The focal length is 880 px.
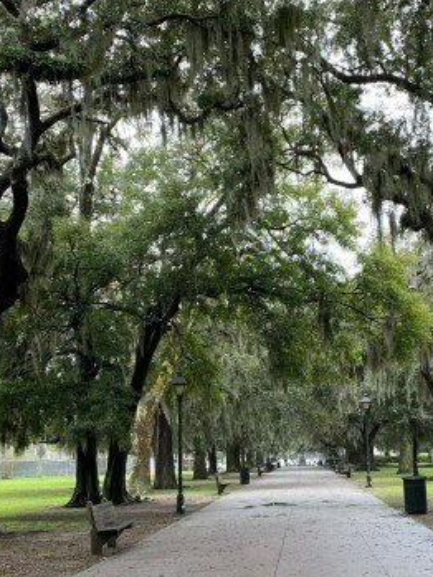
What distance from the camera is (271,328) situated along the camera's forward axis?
913 inches

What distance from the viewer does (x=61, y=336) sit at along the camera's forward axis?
24.1 meters

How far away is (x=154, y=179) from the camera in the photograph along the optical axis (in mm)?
22994

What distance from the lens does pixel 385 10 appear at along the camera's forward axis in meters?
12.1

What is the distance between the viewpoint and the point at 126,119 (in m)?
15.2

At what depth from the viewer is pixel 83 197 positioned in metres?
18.0

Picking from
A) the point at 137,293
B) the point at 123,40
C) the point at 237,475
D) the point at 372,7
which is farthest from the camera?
the point at 237,475

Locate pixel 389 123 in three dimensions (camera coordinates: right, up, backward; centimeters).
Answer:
(324, 306, -1644)

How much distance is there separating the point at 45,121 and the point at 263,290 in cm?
786

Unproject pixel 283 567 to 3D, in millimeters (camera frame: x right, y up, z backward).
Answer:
(834, -3486, -10682)

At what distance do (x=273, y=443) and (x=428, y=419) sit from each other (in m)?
30.2

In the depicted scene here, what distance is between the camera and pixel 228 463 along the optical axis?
207 feet

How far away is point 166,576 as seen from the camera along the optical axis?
10.6m

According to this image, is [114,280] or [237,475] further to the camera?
[237,475]

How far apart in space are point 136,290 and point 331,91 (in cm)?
834

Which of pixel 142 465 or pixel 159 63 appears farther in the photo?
pixel 142 465

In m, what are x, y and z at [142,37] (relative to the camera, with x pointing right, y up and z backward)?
(-1.06, 3.68, -13.42)

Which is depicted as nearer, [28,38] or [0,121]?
[28,38]

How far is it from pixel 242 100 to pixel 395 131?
12.0 feet

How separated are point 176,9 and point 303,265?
9.72 metres

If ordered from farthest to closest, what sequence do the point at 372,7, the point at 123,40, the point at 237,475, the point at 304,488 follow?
the point at 237,475, the point at 304,488, the point at 123,40, the point at 372,7

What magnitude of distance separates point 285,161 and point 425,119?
3908 mm

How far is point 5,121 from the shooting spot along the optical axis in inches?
645
